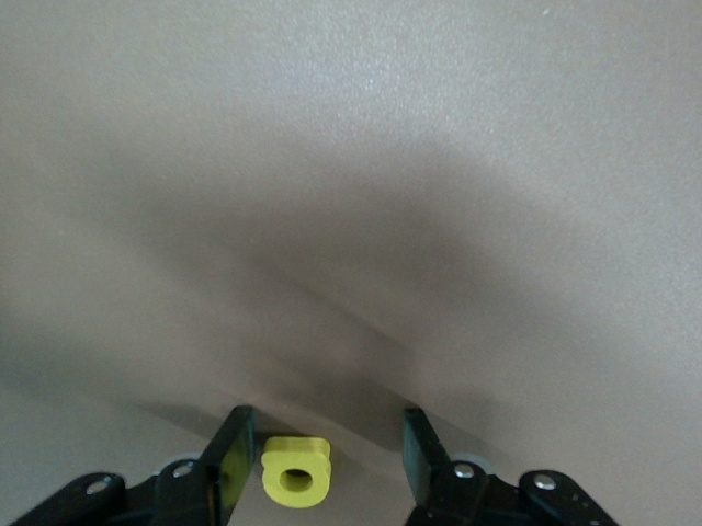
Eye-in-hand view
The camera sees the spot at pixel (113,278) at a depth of 140 mm.
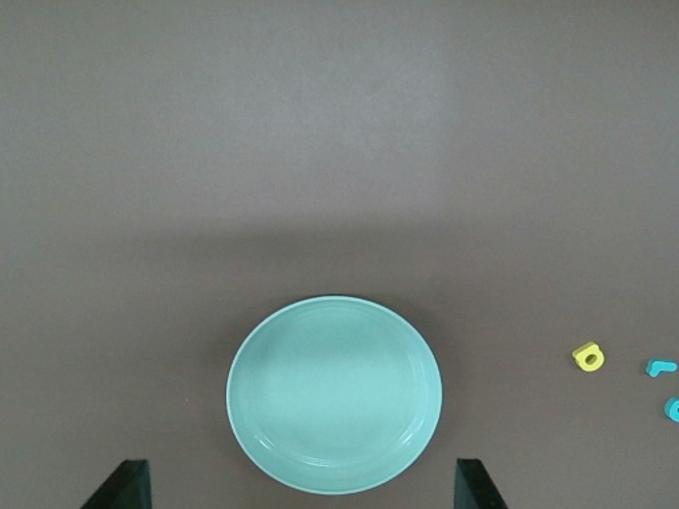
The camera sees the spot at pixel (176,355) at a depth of 483 mm.
